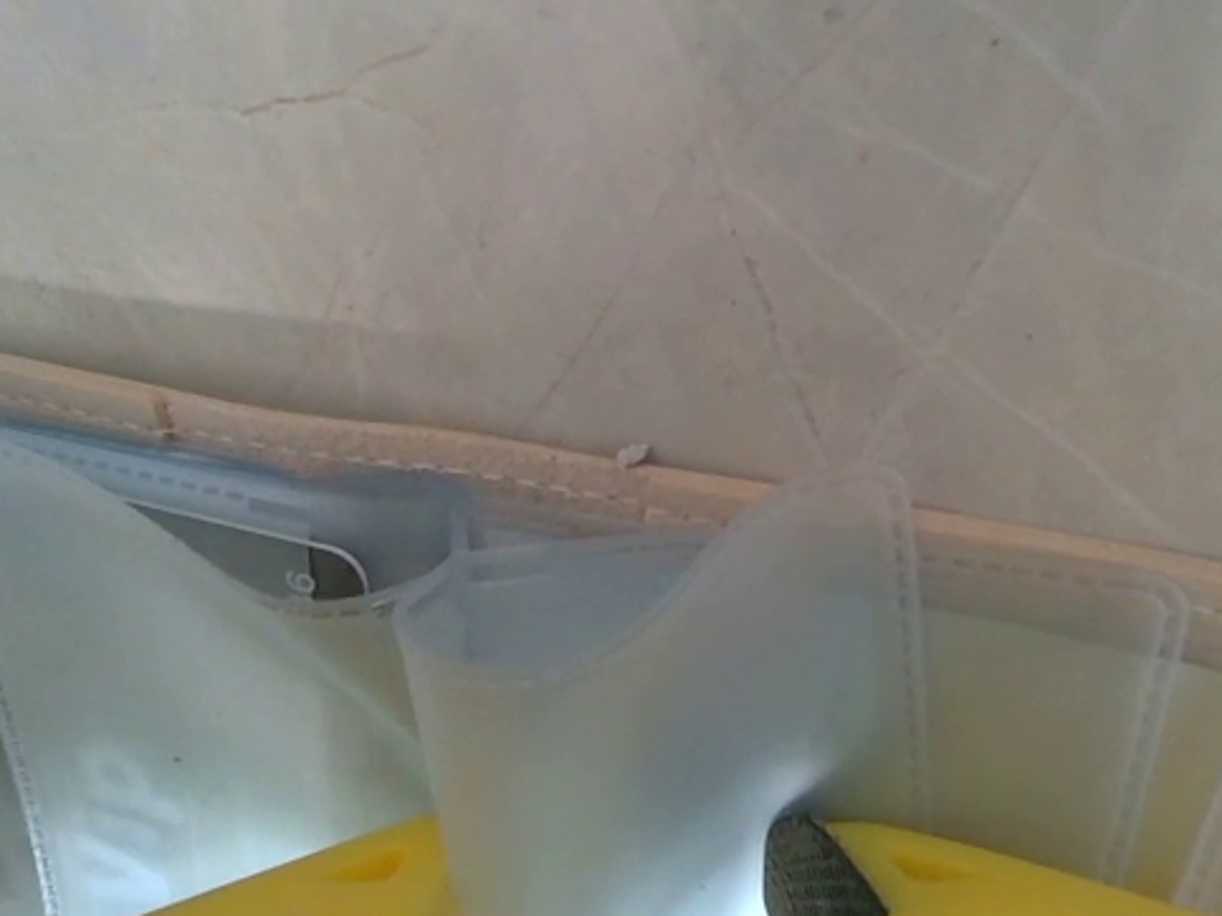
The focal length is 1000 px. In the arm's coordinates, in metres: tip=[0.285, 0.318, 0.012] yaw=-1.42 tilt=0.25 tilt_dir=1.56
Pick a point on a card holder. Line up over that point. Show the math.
Card holder: at (1106, 638)
Spot straight below the gripper: (654, 861)
Gap right in the picture ~ 0.034 m
Gap up in the picture ~ 0.027 m
Picture right, in the arm's axes = (cos(yaw), sin(yaw)) = (cos(-1.42), sin(-1.42)) = (0.150, -0.989)
Picture up, in the arm's axes = (-sin(yaw), cos(yaw)) = (0.989, 0.150)
Move = gap right * picture right + gap up * picture up = 0.034 * (0.150, -0.989) + 0.027 * (0.989, 0.150) = (0.032, -0.030) m
Target = tip + move = (0.285, 0.318) + (0.032, -0.030) = (0.317, 0.288) m
Distance to move = sqrt(0.032**2 + (-0.030)**2) = 0.044 m
Lined up to begin with (within 0.02 m)? 0.044 >= 0.02, so no
